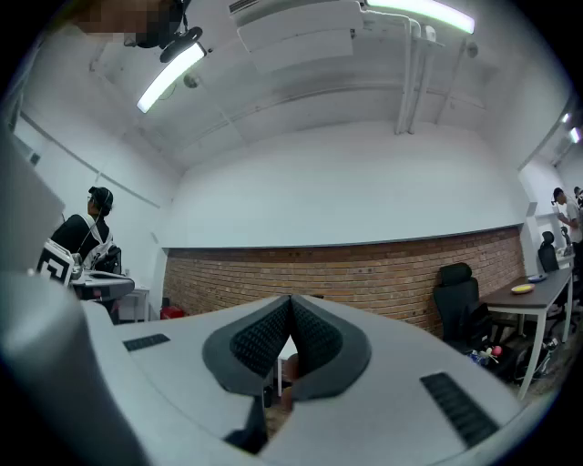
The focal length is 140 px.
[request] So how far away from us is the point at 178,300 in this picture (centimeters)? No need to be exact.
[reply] 157 cm
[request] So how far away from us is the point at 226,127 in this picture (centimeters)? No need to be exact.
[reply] 175 cm
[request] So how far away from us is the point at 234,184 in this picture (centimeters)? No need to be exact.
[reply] 174 cm
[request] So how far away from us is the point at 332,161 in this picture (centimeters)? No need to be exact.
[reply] 139 cm
